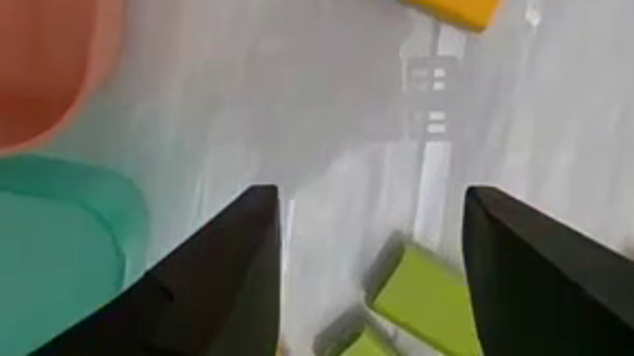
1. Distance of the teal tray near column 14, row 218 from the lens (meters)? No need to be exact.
roughly 0.26m
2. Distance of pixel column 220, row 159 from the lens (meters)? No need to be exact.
roughly 0.26m
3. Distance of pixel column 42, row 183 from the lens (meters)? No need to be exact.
roughly 0.23m
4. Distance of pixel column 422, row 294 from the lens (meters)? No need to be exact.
roughly 0.25m
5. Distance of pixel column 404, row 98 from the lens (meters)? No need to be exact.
roughly 0.25m
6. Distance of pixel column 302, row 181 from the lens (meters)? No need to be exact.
roughly 0.26m
